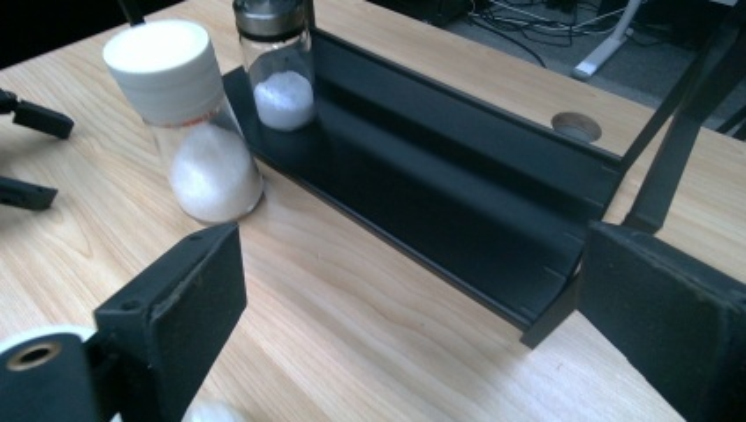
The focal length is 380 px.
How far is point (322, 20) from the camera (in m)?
0.53
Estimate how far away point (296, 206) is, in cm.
31.6
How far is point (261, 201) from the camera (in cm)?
31.8
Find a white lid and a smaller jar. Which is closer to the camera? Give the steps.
White lid: pixel (159, 55), depth ~ 20.5 cm
Smaller jar: pixel (270, 20), depth ~ 28.2 cm
Comparison: 20.5 < 28.2
Answer: white lid
